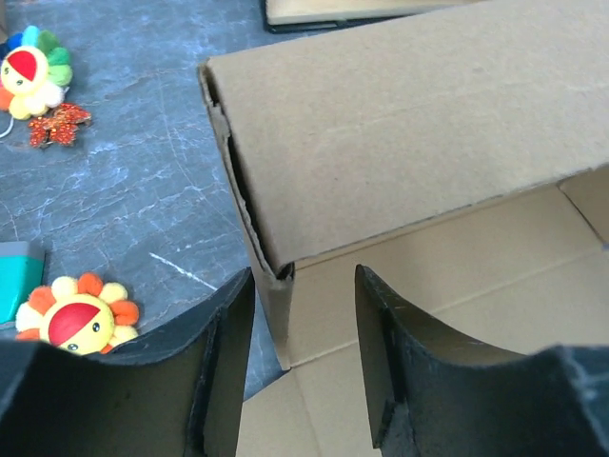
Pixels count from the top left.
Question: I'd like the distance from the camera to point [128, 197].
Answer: The depth is 10.7 inches.

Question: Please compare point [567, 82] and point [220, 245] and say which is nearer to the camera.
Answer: Point [567, 82].

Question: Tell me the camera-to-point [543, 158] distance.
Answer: About 3.7 inches.

